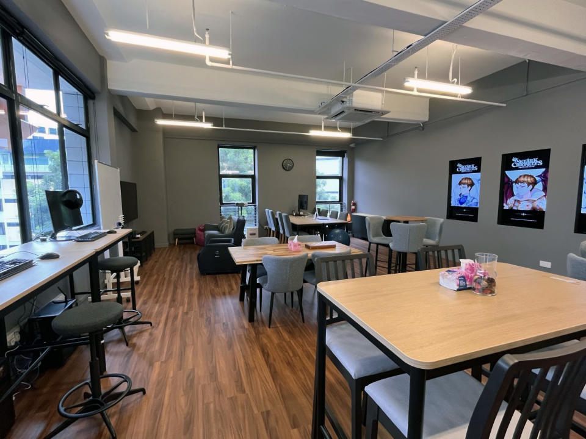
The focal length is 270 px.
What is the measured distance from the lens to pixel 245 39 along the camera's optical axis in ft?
12.1

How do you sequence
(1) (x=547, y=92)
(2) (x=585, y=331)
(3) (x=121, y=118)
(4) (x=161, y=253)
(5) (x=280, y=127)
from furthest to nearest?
(5) (x=280, y=127)
(4) (x=161, y=253)
(3) (x=121, y=118)
(1) (x=547, y=92)
(2) (x=585, y=331)

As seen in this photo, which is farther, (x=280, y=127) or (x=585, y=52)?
(x=280, y=127)

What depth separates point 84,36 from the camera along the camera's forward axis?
344cm

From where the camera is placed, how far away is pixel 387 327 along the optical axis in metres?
1.05

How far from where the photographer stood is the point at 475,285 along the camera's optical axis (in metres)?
1.43

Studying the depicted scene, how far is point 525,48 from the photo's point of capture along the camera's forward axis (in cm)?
301

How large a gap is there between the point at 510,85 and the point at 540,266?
3036mm

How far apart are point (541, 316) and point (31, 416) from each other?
295 cm

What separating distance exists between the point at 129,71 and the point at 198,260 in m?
3.26

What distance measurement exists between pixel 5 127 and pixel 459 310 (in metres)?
3.56

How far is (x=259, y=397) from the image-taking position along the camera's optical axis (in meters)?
1.91

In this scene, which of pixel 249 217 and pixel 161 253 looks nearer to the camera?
pixel 161 253

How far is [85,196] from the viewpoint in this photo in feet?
13.4

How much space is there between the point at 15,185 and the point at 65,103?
170 cm

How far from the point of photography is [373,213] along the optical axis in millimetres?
8133

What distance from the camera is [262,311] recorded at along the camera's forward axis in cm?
329

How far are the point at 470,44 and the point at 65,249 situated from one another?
14.7 ft

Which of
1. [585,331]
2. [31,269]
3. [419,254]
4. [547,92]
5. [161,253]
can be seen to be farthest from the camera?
[161,253]

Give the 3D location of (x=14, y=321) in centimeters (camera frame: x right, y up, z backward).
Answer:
(-229, -84, -220)

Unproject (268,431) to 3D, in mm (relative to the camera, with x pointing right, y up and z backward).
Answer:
(-151, -1292, -1633)

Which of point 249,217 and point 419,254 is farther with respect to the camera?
point 249,217

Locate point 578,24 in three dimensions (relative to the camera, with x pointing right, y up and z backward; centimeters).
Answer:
(325, 222, -304)
